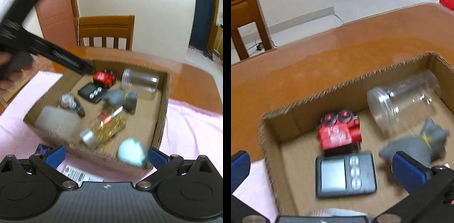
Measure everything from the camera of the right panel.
1. Give the depth of the black timer near (344,179) relative to the camera.
A. 53.4 cm B. 25.1 cm C. 113.3 cm
B
2. Give me the range from the camera to the shiny red plastic toy near (339,134).
A. 103.7 cm B. 52.8 cm C. 26.8 cm D. 203.9 cm
C
3. how much further is point (265,95) than the grey toy near (422,144) from the cam
A. 8.7 cm B. 14.6 cm C. 5.2 cm
B
4. Is the gap between the camera and the glossy varnished wooden table near (238,76) smaller than 89 cm?
A. No B. Yes
B
5. Can you estimate how far the glossy varnished wooden table near (238,76) is from the grey toy near (422,144)?
A. 24.4 cm B. 36.2 cm C. 16.5 cm
B
6. how far between point (445,78) and the shiny red plastic toy near (339,134)
A. 16.3 cm B. 25.9 cm C. 41.1 cm
A
7. How far does point (445,78) lie from the point of view of this shot?
A. 14.4 cm B. 7.1 cm C. 29.1 cm
C
8. What distance is there between point (233,99) and the black timer near (344,179)?
A. 25.8 cm B. 8.6 cm C. 14.9 cm
A
